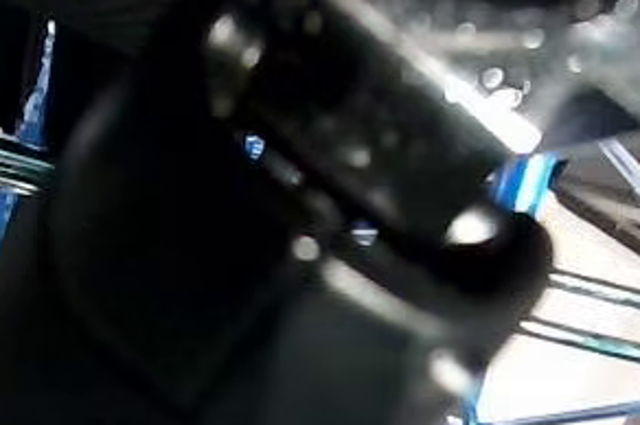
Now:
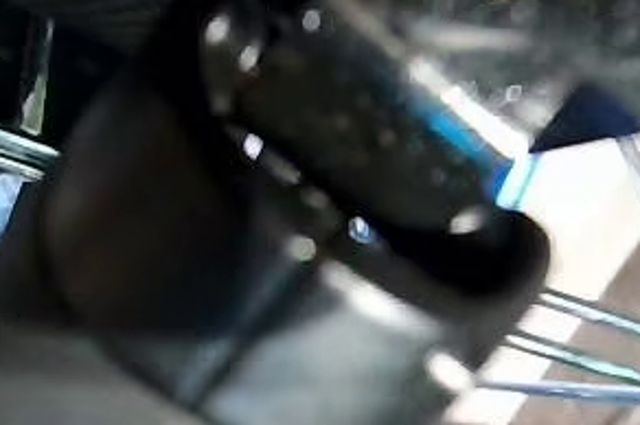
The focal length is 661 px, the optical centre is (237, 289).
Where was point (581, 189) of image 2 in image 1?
[566, 360]
